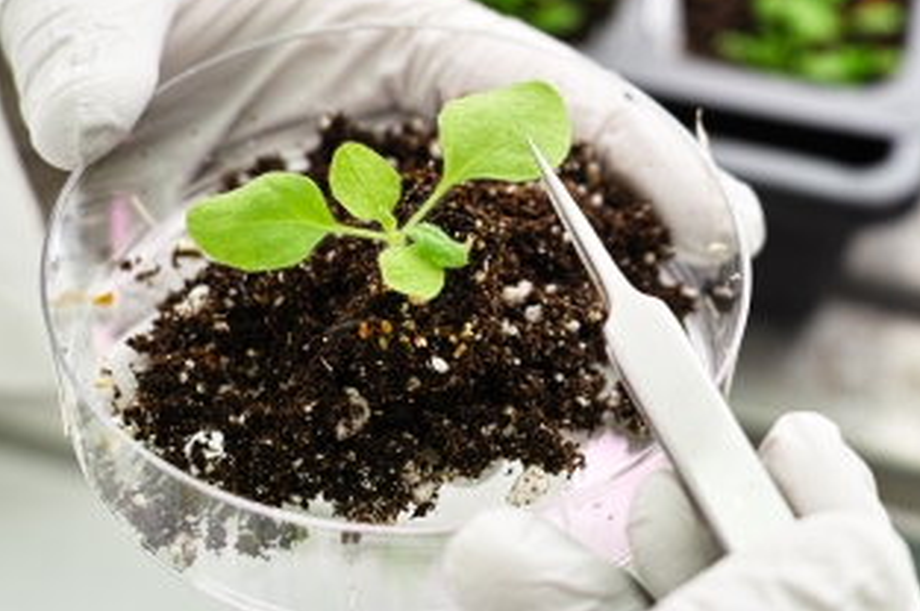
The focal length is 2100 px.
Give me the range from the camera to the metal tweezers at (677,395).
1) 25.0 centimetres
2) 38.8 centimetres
1)
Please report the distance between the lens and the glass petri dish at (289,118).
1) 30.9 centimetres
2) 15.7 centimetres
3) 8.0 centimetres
1)
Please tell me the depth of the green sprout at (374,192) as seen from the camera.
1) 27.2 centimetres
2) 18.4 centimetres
1)
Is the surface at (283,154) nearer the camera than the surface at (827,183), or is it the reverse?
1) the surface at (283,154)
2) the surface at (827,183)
1)
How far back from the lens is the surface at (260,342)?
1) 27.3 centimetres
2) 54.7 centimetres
1)
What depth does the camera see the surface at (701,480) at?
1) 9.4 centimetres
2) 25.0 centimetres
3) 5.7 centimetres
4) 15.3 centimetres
2)
